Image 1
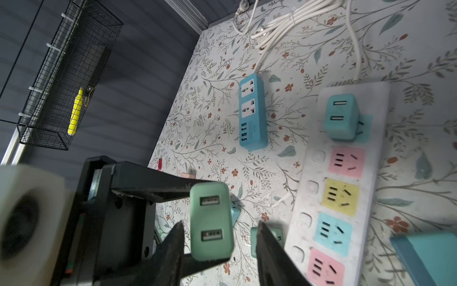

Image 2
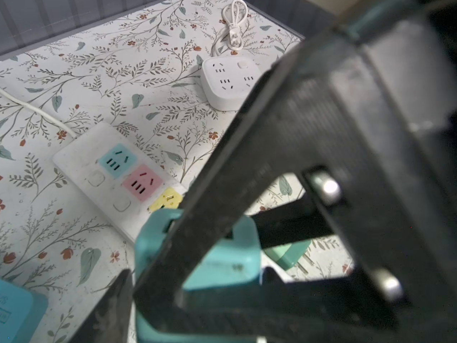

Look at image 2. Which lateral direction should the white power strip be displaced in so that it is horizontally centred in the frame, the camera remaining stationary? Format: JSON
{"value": "right"}

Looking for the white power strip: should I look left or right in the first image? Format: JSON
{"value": "right"}

